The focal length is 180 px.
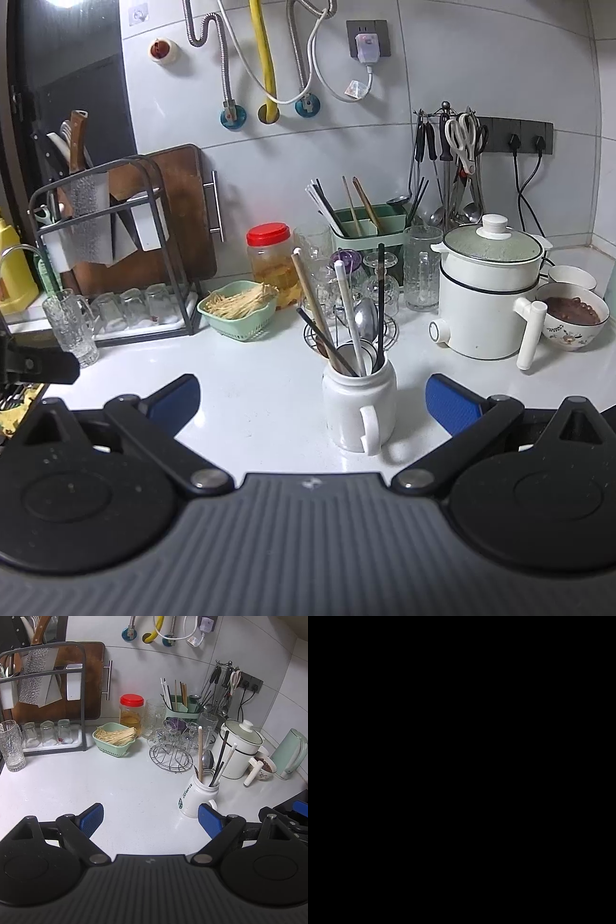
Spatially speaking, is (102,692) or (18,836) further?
(102,692)

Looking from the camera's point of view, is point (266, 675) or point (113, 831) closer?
point (113, 831)

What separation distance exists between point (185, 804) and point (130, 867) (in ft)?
1.405

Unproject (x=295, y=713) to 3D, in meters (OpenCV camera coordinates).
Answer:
(0.907, -0.352, 0.821)

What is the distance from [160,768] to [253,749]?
343 millimetres

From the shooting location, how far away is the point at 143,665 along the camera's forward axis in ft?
2.012

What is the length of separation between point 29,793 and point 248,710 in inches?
46.14

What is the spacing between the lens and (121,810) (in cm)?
46.2

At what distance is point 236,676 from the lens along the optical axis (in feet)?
2.014

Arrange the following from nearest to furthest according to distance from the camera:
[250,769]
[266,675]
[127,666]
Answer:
[127,666] < [250,769] < [266,675]

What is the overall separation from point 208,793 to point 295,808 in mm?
230

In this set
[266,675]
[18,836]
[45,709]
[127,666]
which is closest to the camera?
[18,836]

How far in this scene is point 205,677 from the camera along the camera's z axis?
723mm

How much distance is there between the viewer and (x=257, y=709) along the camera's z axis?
0.966 metres

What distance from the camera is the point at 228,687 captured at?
66.4 cm

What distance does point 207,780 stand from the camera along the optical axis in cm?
44.0

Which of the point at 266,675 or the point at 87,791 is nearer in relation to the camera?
the point at 87,791

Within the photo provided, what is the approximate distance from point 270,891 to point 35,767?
0.630 m

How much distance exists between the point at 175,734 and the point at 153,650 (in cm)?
35.0

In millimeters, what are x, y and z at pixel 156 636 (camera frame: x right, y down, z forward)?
(9, -478, 507)

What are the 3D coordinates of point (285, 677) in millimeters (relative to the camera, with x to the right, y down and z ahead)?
(886, -612, 826)

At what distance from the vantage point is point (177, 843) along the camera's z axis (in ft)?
1.379

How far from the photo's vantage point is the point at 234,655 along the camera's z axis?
2.204 feet
